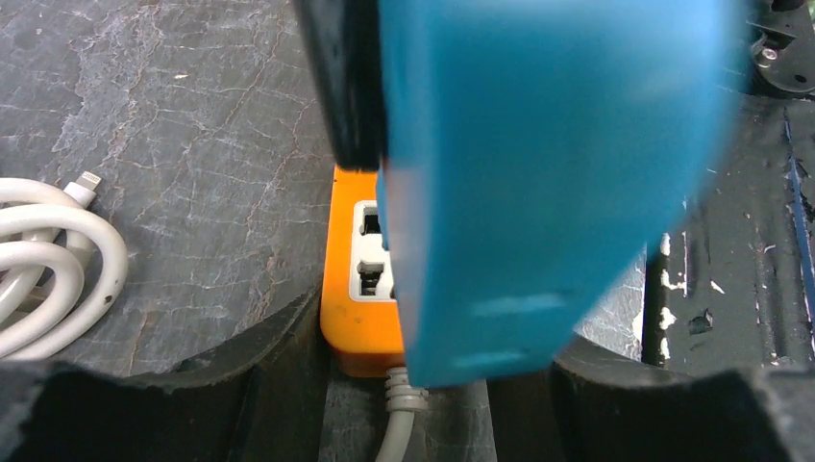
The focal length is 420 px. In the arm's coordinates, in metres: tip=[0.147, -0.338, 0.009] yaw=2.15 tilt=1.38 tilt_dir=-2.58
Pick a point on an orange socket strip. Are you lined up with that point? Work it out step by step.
Orange socket strip: pixel (358, 322)
Spot straight below the gripper: (407, 291)
Offset right in the picture: about -0.016 m
Offset up in the picture: about -0.021 m
Picture right, in the arm's axes = (cos(yaw), sin(yaw)) = (cos(2.15), sin(2.15)) = (-0.547, 0.837)
Picture up, in the arm's axes = (-sin(yaw), cos(yaw)) = (-0.837, -0.547)
Move = offset right * picture right + offset up * picture up = -0.016 * (-0.547, 0.837) + (-0.021) * (-0.837, -0.547) = (0.026, -0.002) m
New position = tip + move = (0.147, -0.338) + (0.026, -0.002) = (0.173, -0.340) m
Distance to move = sqrt(0.026^2 + (-0.002)^2) = 0.026 m
Lined up (within 0.02 m)? 0.026 >= 0.02, so no
